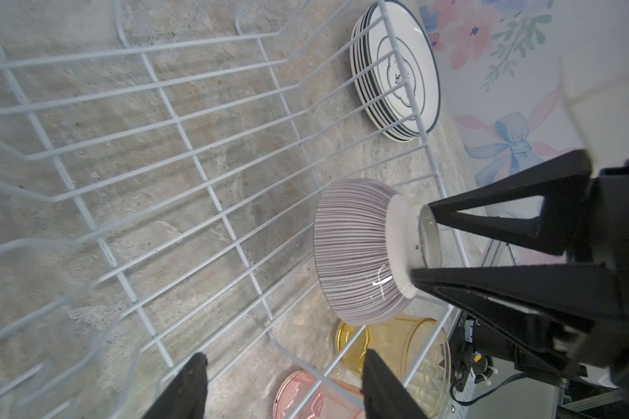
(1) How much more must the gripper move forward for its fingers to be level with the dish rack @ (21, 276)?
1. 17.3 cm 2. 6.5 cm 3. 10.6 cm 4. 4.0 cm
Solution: 2. 6.5 cm
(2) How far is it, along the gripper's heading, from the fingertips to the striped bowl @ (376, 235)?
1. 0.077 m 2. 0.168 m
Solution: 1. 0.077 m
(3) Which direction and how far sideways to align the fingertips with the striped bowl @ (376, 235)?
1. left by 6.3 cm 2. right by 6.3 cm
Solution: 2. right by 6.3 cm
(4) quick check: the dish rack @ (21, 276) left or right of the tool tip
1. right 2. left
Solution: 2. left
